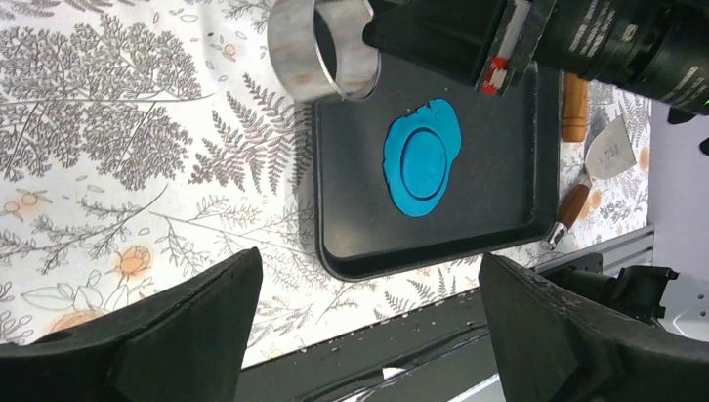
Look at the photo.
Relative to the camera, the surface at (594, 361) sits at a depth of 0.070 m.
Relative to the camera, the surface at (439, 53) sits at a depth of 0.254 m.
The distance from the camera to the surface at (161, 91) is 0.288 m.
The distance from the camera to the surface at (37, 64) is 0.251 m.
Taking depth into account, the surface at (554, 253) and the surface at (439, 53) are 0.423 m apart.
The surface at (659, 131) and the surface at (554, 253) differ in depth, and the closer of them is the surface at (554, 253).
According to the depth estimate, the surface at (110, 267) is 0.279 m from the camera.
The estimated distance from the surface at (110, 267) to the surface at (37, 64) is 0.127 m.
